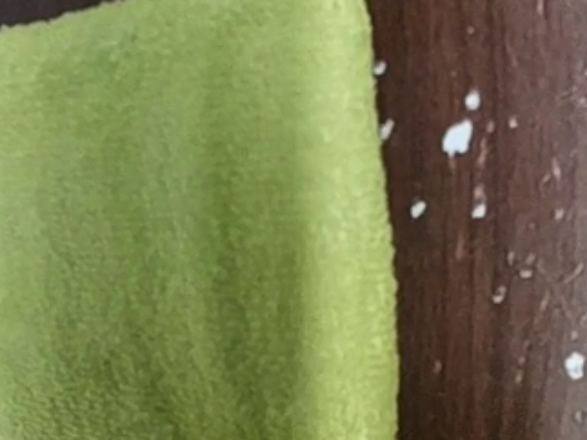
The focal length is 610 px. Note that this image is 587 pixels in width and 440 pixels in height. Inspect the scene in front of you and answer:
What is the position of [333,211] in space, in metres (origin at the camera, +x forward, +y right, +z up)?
(0.081, 0.005, 0.001)

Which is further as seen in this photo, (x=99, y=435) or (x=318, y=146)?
(x=99, y=435)

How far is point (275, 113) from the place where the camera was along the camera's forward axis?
83 mm

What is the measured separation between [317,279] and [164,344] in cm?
2.9

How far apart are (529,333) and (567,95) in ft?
0.120

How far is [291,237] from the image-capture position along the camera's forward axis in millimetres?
84

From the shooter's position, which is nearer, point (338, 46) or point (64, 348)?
point (338, 46)

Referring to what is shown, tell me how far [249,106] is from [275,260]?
22 mm

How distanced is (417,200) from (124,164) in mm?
46

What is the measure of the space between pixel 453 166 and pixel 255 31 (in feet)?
0.118

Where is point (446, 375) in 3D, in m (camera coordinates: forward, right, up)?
(0.093, 0.024, -0.025)

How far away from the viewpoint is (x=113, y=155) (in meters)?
0.095

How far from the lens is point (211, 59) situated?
86 millimetres

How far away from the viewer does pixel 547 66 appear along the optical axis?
8.5cm

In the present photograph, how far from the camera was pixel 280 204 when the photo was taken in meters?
0.084

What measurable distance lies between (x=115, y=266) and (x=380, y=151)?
4.7cm

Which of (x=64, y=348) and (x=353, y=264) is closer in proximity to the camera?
(x=353, y=264)

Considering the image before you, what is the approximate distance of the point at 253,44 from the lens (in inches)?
3.26

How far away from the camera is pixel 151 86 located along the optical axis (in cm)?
9.0

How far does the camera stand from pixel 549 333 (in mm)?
88

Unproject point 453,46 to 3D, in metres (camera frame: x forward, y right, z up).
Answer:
(0.090, 0.025, 0.027)
